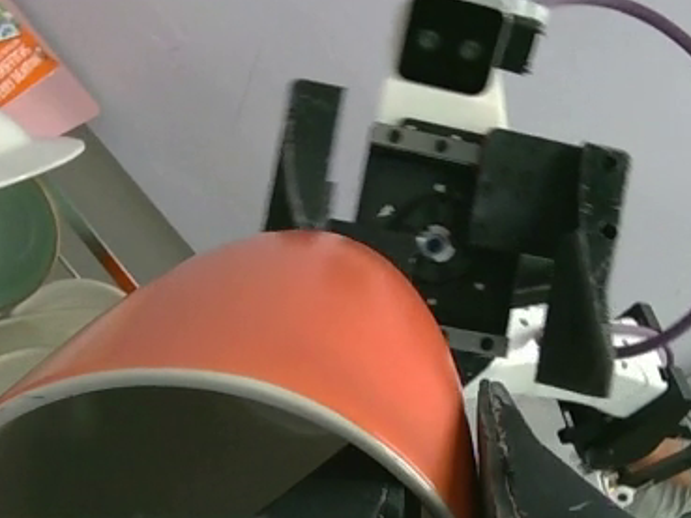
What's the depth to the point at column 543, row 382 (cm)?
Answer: 26.6 centimeters
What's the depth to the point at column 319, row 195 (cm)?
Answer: 26.6 centimeters
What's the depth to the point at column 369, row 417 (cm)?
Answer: 9.3 centimeters
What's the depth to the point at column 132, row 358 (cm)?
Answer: 9.5 centimeters
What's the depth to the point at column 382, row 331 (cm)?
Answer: 12.1 centimeters
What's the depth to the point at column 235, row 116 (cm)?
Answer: 86.9 centimeters
